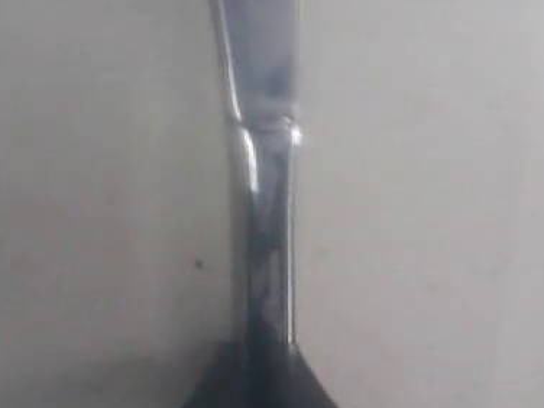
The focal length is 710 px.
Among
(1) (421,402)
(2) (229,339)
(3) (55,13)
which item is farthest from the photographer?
(1) (421,402)

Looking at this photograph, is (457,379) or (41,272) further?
(457,379)

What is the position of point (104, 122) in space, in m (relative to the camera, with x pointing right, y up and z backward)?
(-0.024, 0.012, -0.103)

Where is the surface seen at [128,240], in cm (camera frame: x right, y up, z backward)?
(-2.2, -0.6, -10.8)

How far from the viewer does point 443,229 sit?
136 millimetres

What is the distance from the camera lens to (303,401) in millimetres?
94

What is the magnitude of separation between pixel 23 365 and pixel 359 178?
2.47 inches

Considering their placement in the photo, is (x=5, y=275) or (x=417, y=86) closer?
(x=5, y=275)

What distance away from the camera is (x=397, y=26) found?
0.406 ft

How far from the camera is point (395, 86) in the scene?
0.126 m

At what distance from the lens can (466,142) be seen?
0.443 ft

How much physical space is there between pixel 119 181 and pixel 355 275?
0.047 metres

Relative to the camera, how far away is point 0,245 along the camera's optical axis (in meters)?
0.100

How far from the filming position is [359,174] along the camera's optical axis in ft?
0.412

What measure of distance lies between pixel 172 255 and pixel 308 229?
2.5 centimetres

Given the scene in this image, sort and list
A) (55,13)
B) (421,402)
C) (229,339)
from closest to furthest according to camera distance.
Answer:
(55,13) < (229,339) < (421,402)

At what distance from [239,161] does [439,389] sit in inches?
2.52

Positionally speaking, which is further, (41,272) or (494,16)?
(494,16)

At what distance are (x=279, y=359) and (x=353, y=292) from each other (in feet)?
0.084

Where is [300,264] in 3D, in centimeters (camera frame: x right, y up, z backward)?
(0.5, -1.0, -12.4)

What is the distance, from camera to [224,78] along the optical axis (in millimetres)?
112

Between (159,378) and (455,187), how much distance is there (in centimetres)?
6.5

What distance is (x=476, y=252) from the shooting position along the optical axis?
0.141 meters
